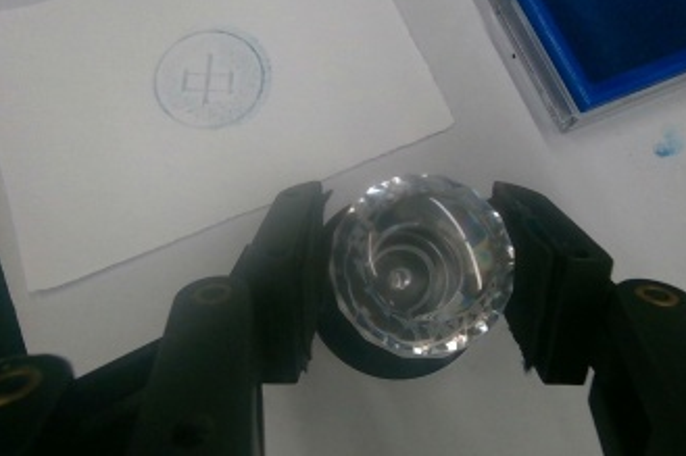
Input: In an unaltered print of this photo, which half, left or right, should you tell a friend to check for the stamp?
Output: left
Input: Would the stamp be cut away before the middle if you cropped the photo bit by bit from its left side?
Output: yes
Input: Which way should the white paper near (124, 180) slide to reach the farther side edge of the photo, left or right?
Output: right
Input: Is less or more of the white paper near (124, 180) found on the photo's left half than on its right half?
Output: more
